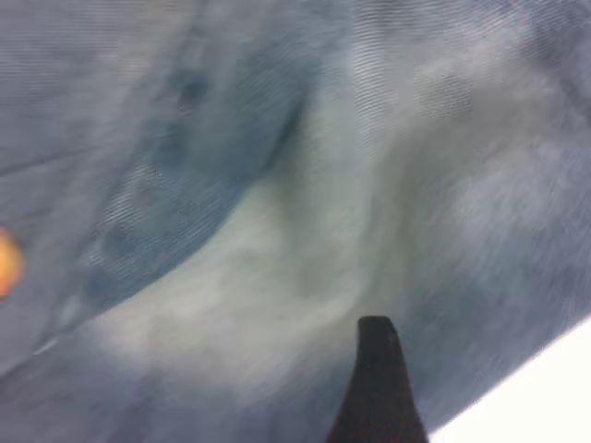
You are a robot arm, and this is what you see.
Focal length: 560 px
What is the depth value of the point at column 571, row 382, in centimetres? That's 16.6 centimetres.
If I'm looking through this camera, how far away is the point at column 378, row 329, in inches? The camera is 4.6 inches from the point at column 378, row 329.
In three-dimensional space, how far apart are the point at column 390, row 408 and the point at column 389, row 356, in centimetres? It's about 1.7 centimetres.
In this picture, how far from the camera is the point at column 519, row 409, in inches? The camera is 6.6 inches from the point at column 519, row 409.
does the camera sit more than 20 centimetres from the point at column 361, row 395 no
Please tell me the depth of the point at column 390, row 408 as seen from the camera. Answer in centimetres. That's 9.0 centimetres.
